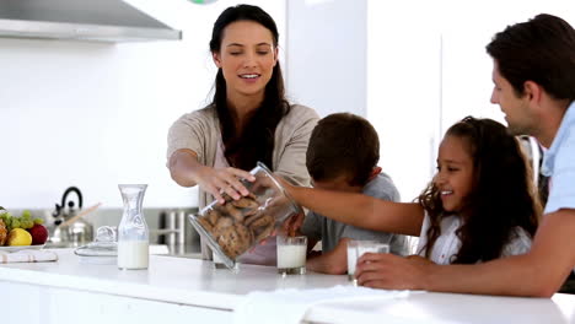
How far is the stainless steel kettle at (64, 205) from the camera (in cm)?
506.2
